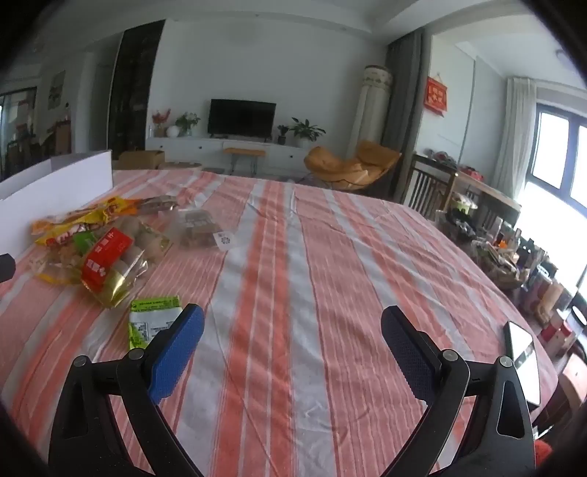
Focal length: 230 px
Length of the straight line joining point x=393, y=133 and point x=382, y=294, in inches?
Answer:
~99.2 inches
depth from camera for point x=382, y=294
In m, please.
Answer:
Close to 0.260 metres.
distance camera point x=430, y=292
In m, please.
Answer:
Close to 0.275 metres.
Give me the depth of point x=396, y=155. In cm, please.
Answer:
About 183.9 centimetres from the camera.
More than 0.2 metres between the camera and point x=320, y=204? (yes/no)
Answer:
Yes
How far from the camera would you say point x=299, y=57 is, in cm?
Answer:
About 214.1 centimetres from the camera.
